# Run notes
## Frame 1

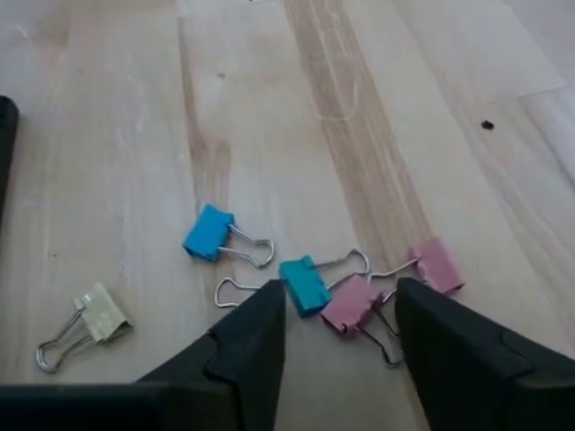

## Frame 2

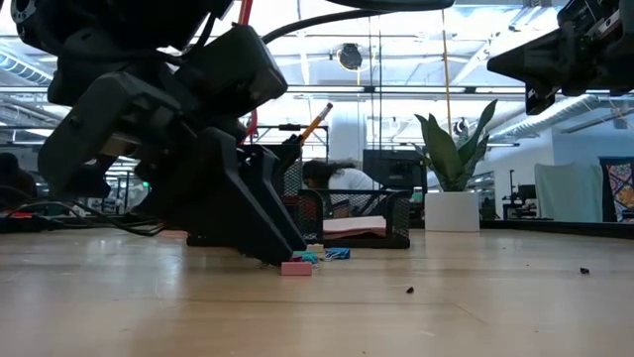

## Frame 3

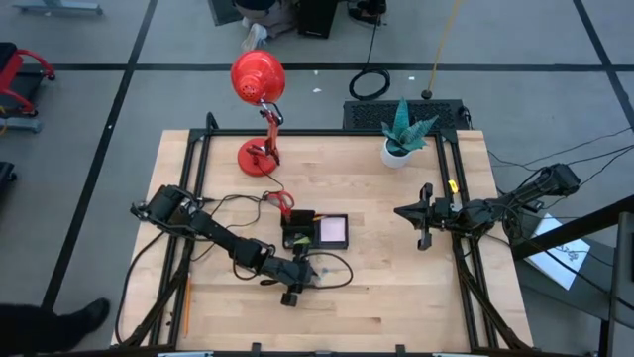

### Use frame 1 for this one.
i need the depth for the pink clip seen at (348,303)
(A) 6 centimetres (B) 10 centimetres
B

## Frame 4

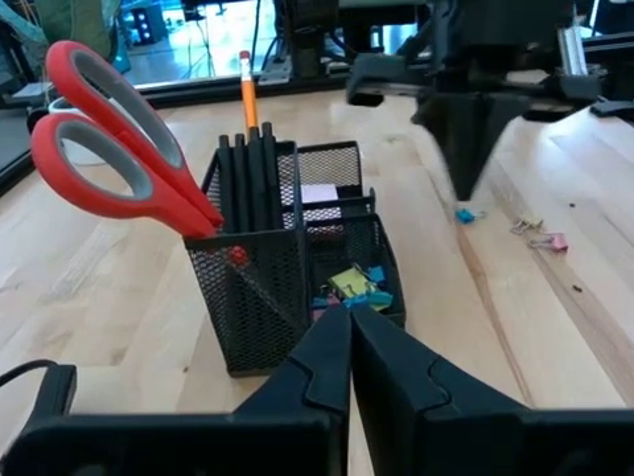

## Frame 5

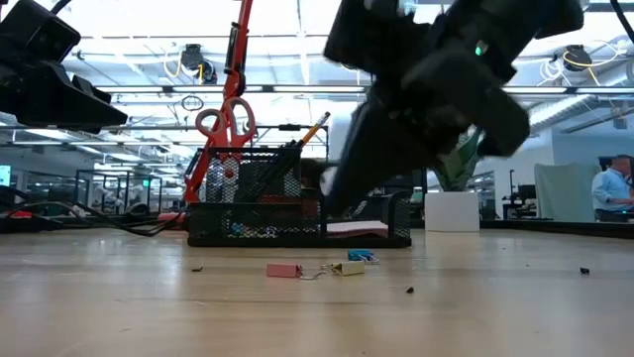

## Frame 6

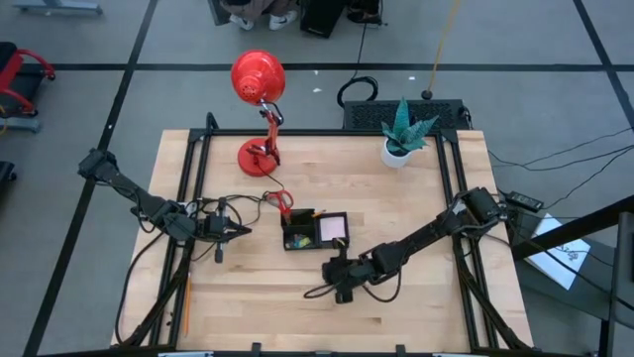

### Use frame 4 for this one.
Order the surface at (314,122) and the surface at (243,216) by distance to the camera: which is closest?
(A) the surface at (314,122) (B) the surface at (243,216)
B

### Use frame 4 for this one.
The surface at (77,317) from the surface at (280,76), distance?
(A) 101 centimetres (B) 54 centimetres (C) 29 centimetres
B

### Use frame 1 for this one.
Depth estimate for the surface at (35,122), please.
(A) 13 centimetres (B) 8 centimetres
A

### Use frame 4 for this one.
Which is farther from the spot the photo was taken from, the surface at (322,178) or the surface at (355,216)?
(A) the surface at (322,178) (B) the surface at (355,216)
A

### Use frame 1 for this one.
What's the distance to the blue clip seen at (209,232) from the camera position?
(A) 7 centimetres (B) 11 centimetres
B

